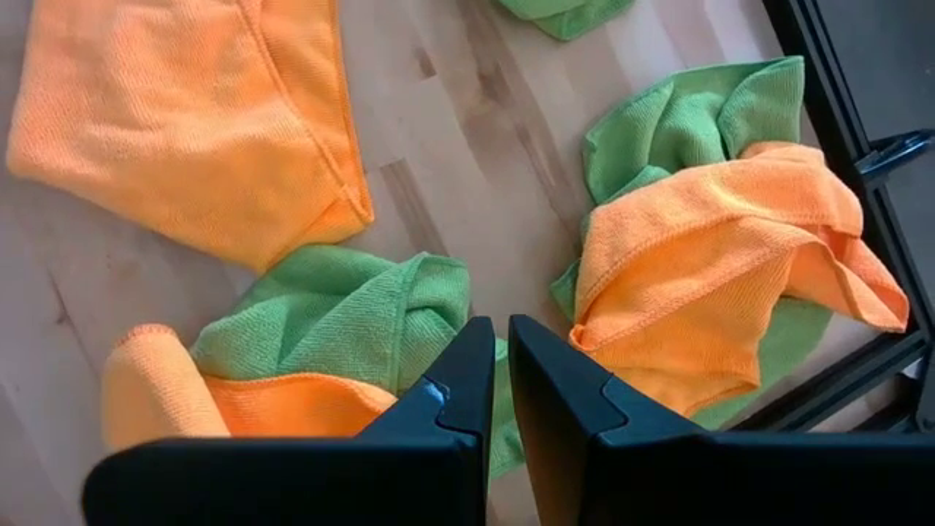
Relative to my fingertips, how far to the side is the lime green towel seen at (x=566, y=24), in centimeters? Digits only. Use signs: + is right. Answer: 6.0
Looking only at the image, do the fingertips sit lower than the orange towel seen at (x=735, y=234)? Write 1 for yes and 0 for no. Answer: 1
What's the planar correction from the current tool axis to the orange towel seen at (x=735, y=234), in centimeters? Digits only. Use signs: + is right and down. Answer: [14.6, 2.6]
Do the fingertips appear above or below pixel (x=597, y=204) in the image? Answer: below
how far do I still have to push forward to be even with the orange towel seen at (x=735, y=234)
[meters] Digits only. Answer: 0.166
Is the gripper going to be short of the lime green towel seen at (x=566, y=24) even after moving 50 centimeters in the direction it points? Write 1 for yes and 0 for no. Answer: 0
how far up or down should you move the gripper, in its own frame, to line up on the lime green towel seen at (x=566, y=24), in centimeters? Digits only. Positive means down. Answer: -9.5
